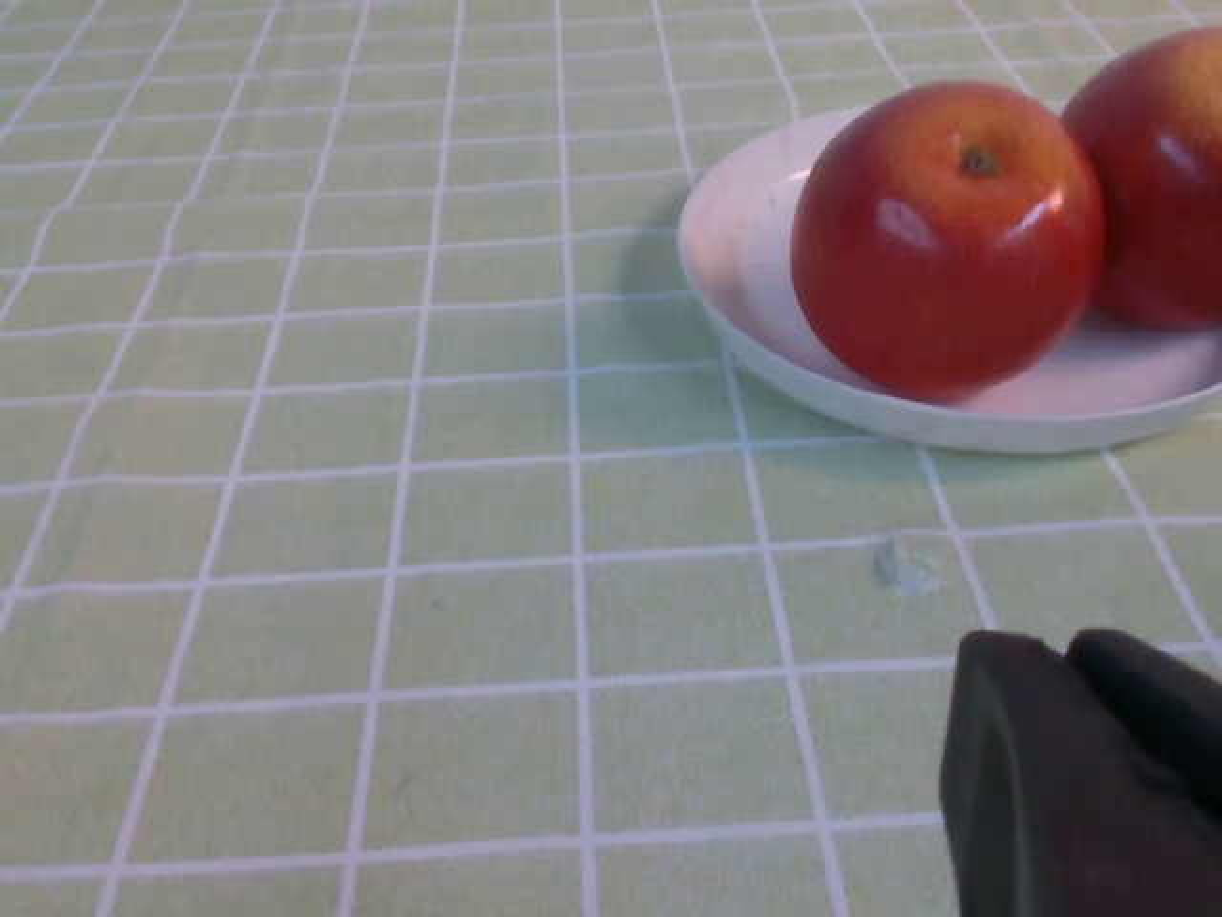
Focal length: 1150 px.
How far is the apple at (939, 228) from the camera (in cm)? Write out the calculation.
Actual span ≈ 7.8 cm
Edge pixels: (856, 117), (1035, 357)
Span in the image = √((1035 − 856)² + (357 − 117)²) = 299 px
Distance = focal length × actual span / span in the image = 1150 × 7.8 / 299 = 30.0 cm
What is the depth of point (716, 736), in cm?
25.4
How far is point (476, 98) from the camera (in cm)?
50.4
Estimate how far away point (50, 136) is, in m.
0.50
